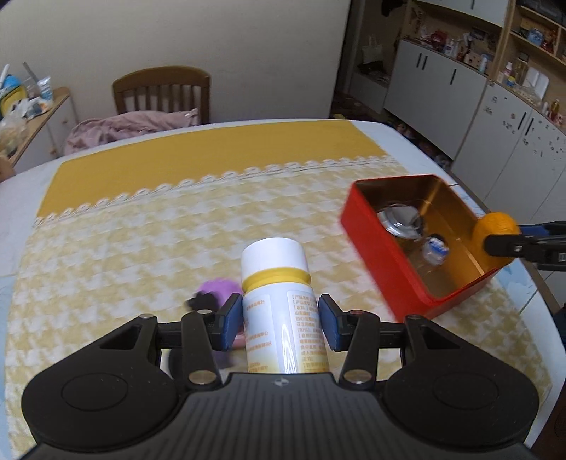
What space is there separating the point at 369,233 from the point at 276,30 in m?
1.104

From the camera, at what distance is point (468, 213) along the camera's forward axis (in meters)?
0.322

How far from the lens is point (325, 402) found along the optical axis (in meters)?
0.052

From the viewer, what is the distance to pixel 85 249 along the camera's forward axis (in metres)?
0.284

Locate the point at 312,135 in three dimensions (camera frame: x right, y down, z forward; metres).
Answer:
(0.067, -0.208, 0.520)

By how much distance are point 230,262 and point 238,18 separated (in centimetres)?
107.7

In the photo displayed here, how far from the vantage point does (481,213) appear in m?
0.428

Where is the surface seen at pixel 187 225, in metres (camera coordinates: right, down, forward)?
(-0.121, -0.013, 0.329)

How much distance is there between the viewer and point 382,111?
2447 mm

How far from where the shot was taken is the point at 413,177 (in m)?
0.355

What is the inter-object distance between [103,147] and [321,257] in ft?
1.602

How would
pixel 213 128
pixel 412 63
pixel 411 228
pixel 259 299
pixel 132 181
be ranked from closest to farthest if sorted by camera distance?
pixel 259 299, pixel 411 228, pixel 132 181, pixel 213 128, pixel 412 63

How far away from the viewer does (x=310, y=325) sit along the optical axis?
124 mm

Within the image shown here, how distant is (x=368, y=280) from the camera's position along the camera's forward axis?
0.987 feet

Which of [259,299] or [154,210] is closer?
[259,299]

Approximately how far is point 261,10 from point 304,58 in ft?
1.090

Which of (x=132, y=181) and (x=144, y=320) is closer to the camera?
(x=144, y=320)

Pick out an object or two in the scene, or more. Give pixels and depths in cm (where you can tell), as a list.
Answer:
- small bottle (437, 249): 31.1 cm
- red tin (375, 244): 28.4 cm
- yellow band (276, 277)
